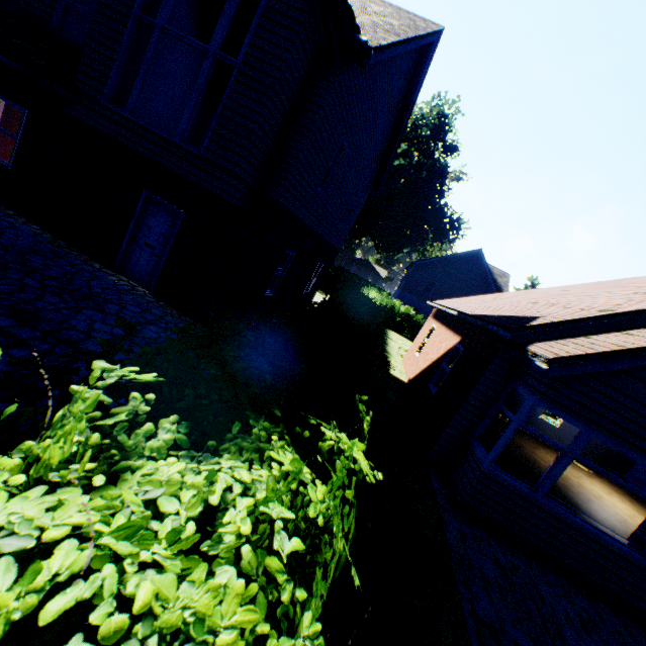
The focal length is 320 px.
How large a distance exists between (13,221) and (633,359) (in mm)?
13249

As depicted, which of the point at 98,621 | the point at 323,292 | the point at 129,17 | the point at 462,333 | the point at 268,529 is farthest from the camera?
the point at 323,292

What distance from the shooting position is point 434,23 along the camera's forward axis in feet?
35.3

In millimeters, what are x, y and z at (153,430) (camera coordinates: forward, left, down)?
(1207, 634, 400)

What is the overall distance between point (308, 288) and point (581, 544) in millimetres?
12503

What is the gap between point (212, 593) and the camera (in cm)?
80

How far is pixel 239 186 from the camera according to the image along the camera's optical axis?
6.63 metres

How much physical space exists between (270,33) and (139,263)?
5.84 metres

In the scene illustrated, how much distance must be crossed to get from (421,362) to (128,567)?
1298cm

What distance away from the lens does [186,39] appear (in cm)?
623

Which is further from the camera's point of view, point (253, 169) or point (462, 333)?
point (462, 333)

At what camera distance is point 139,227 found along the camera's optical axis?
8.21 meters

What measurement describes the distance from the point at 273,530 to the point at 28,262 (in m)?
7.47

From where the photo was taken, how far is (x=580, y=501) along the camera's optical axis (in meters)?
10.5

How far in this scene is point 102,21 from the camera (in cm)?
647

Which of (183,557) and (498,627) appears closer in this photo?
(183,557)

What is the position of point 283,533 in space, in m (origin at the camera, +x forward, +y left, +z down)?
(1.06, 0.13, 0.69)

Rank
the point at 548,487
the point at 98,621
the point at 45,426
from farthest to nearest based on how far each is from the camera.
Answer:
1. the point at 548,487
2. the point at 45,426
3. the point at 98,621

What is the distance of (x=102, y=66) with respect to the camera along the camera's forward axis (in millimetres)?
6571

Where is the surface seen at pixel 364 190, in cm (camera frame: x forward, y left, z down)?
(1514, -194, -620)

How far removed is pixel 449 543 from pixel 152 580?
5735 mm

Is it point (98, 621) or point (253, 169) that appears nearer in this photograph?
point (98, 621)

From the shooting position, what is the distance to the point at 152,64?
6417 millimetres
